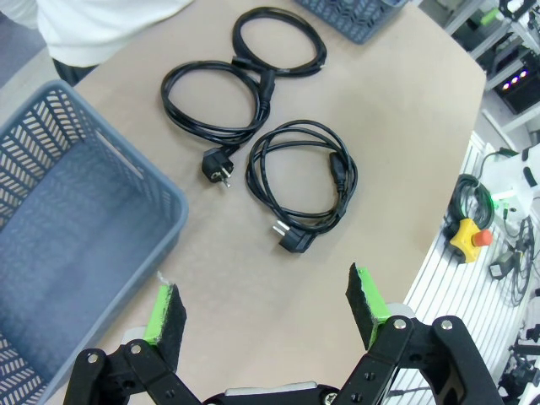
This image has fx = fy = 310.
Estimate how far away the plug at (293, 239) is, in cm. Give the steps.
Real size ≈ 4.6 cm
Endpoints: (276, 232), (309, 246)
Size in pixels = sqrt((309 - 276)^2 + (246 - 232)^2) = 36 px
Distance from the camera = focal length * real size / size in pixels = 310 * 4.6 / 36 = 39.6 cm
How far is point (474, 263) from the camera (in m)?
0.659
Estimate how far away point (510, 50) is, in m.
1.460
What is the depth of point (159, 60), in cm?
42.1
